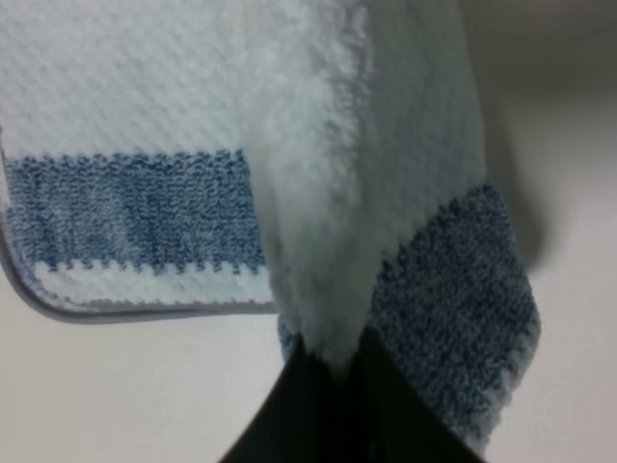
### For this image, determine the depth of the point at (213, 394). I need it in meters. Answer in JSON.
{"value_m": 0.244}

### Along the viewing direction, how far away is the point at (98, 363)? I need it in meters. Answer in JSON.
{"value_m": 0.252}

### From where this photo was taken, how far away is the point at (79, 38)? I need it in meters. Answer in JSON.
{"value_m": 0.212}

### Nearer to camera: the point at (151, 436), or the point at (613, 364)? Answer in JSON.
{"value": "point at (613, 364)"}

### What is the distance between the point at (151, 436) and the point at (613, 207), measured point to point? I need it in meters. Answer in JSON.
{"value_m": 0.203}

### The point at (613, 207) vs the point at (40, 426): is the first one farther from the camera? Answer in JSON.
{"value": false}

